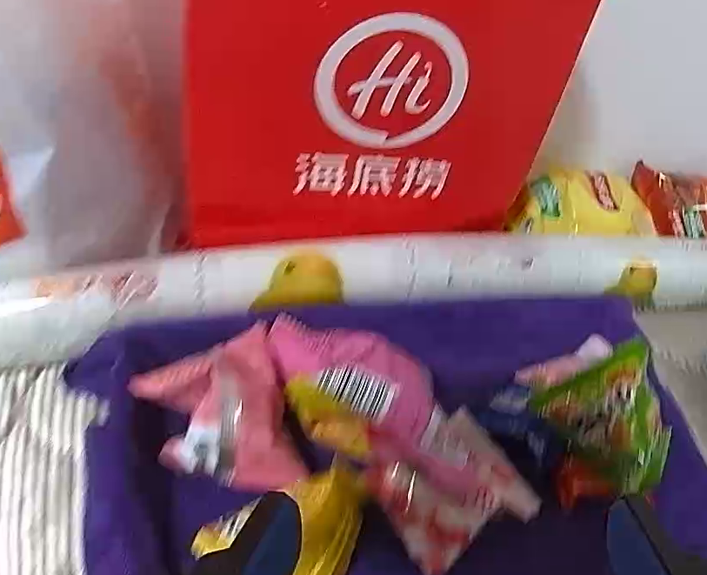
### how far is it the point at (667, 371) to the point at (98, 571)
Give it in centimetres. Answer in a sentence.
A string stretched from the point at (667, 371) to the point at (98, 571) would measure 41.3 centimetres.

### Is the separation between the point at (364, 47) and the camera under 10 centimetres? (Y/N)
N

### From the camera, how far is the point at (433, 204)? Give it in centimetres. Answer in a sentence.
The point at (433, 204) lies at roughly 35.2 centimetres from the camera.

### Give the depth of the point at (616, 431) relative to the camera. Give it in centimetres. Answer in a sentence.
Seen from the camera, the point at (616, 431) lies at a depth of 24.2 centimetres.

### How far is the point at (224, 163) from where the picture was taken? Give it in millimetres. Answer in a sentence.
In camera coordinates, the point at (224, 163) has a depth of 303 millimetres.

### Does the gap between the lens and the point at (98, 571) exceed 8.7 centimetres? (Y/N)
Y

